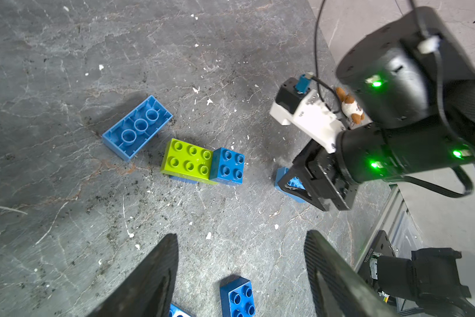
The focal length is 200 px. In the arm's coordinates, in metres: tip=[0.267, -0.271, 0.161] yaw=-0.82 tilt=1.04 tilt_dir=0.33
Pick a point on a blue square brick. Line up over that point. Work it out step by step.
Blue square brick: pixel (229, 164)
Spot straight below the gripper: (162, 238)
Offset right in the image ≈ 0.044 m
Offset up in the image ≈ 0.067 m
Image right, in the arm's axes = (cos(yaw), sin(yaw)) = (cos(-0.82), sin(-0.82)) = (0.682, -0.731)
Image up, in the arm's axes = (-sin(yaw), cos(yaw)) = (0.731, 0.682)
Move = offset right · image right + offset up · image up = 0.044 · (0.682, -0.731) + 0.067 · (0.731, 0.682) = (0.079, 0.014) m
Target = tip + move = (0.267, -0.271) + (0.079, 0.014) = (0.346, -0.257) m
Distance to move = √(0.079² + 0.014²) = 0.080 m
Lined up before moving (within 0.02 m)? 0.080 ≥ 0.02, so no
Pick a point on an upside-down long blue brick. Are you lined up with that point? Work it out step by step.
Upside-down long blue brick: pixel (136, 126)
Spot straight below the gripper: (162, 238)
Offset right in the image ≈ -0.048 m
Offset up in the image ≈ 0.100 m
Image right, in the arm's axes = (cos(yaw), sin(yaw)) = (cos(-0.82), sin(-0.82)) = (0.682, -0.731)
Image up, in the arm's axes = (-sin(yaw), cos(yaw)) = (0.731, 0.682)
Move = offset right · image right + offset up · image up = -0.048 · (0.682, -0.731) + 0.100 · (0.731, 0.682) = (0.040, 0.103) m
Target = tip + move = (0.267, -0.271) + (0.040, 0.103) = (0.307, -0.168) m
Distance to move = √(0.040² + 0.103²) = 0.110 m
Lined up (within 0.02 m)? 0.110 ≥ 0.02, so no
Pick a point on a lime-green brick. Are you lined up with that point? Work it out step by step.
Lime-green brick: pixel (188, 160)
Spot straight below the gripper: (162, 238)
Offset right in the image ≈ 0.005 m
Offset up in the image ≈ 0.069 m
Image right, in the arm's axes = (cos(yaw), sin(yaw)) = (cos(-0.82), sin(-0.82)) = (0.682, -0.731)
Image up, in the arm's axes = (-sin(yaw), cos(yaw)) = (0.731, 0.682)
Move = offset right · image right + offset up · image up = 0.005 · (0.682, -0.731) + 0.069 · (0.731, 0.682) = (0.054, 0.043) m
Target = tip + move = (0.267, -0.271) + (0.054, 0.043) = (0.321, -0.228) m
Distance to move = √(0.054² + 0.043²) = 0.069 m
Lined up (within 0.02 m)? 0.069 ≥ 0.02, so no
